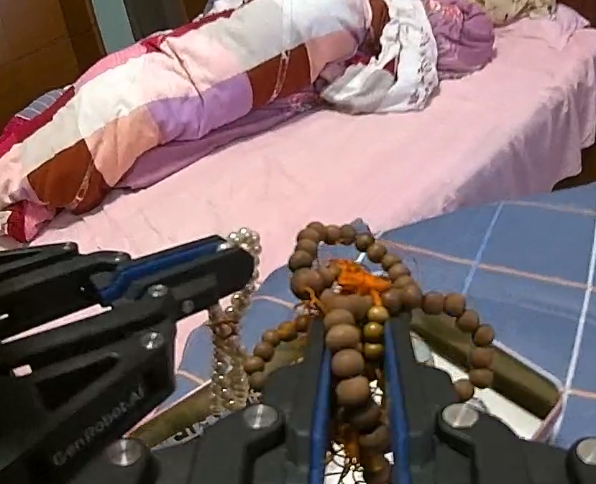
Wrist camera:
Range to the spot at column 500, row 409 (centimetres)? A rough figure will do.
22 centimetres.

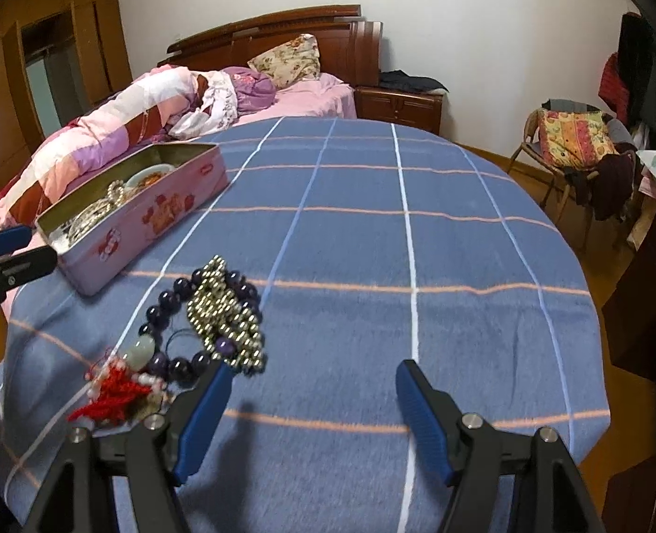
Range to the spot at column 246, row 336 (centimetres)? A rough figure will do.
14 centimetres.

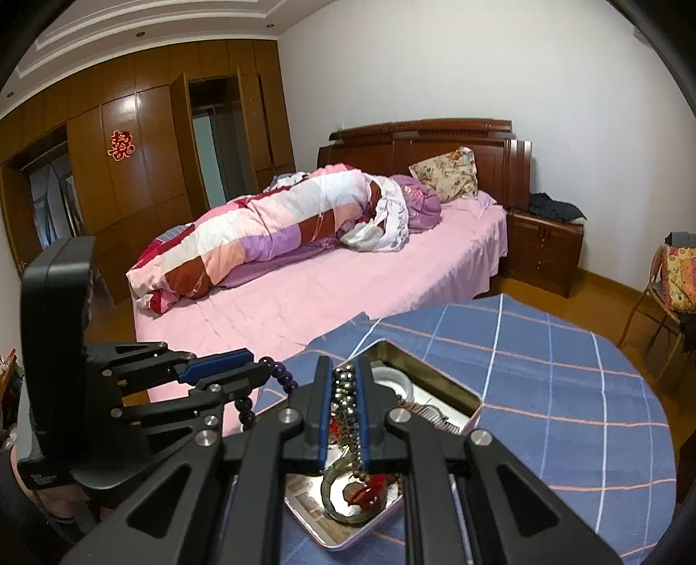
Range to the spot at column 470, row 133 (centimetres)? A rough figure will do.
145 centimetres.

